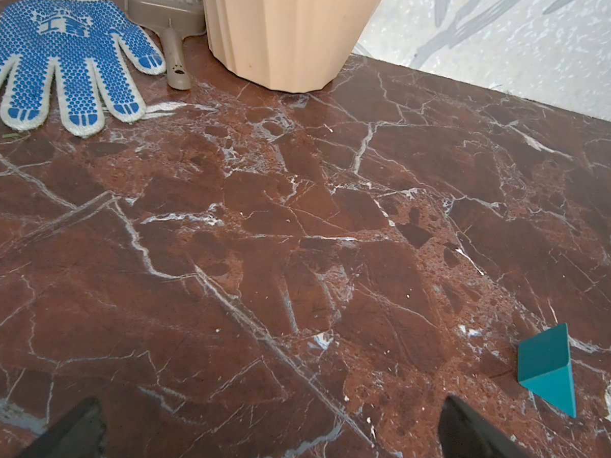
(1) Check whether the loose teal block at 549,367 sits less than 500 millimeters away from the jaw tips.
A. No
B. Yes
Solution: B. Yes
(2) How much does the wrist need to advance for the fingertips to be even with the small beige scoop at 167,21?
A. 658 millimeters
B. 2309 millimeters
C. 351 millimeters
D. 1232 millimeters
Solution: C. 351 millimeters
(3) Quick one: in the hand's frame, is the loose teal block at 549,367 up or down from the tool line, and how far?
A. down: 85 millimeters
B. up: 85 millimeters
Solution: A. down: 85 millimeters
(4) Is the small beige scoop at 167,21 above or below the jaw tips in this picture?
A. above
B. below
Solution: A. above
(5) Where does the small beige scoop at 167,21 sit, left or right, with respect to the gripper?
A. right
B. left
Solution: B. left
